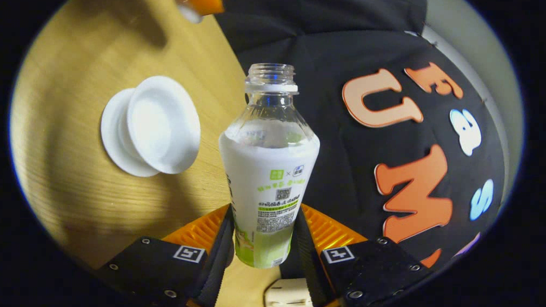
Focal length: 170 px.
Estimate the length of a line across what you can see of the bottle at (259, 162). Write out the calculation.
Actual size ≈ 5.2 cm
Endpoints: (220, 150), (309, 177)
Size in the image = √((309 − 220)² + (177 − 150)²) = 93 px
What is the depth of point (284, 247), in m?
0.118
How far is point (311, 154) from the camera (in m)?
0.086
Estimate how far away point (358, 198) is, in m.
0.438
